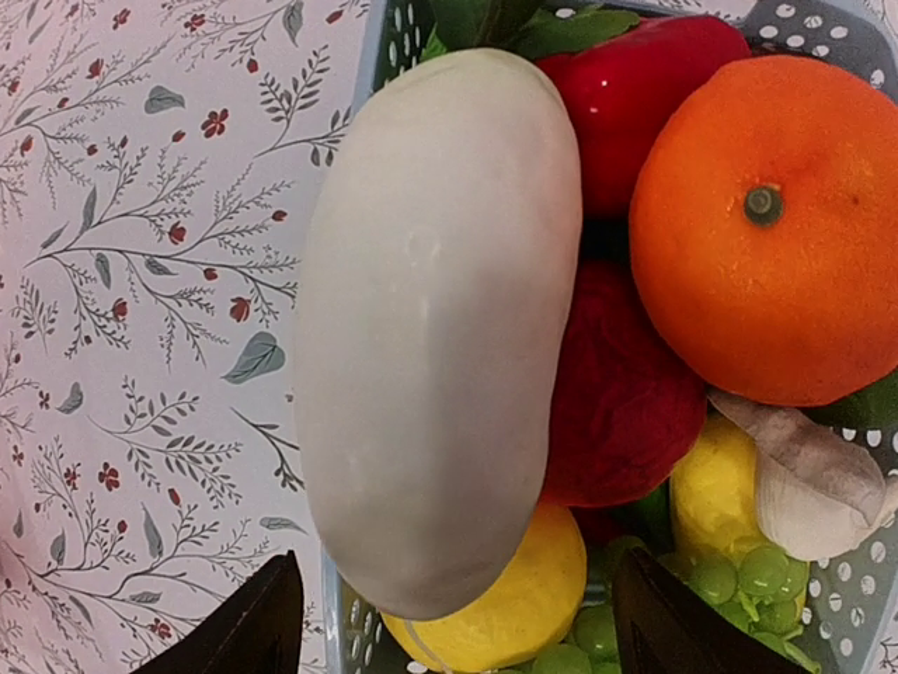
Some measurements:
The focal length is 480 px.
How far should you strafe to line up with the glossy red tomato? -> Looks like 45 mm to the right.
From where this photo was taken, how far away is the glossy red tomato? -> 100 mm from the camera.
How far are you from the yellow lemon? Measure from the fingertips. -> Looks like 41 mm.
I'm trying to aim at the white oblong radish — tell me the sideways and up/down shift. -> It needs 4 mm to the left and 56 mm up.
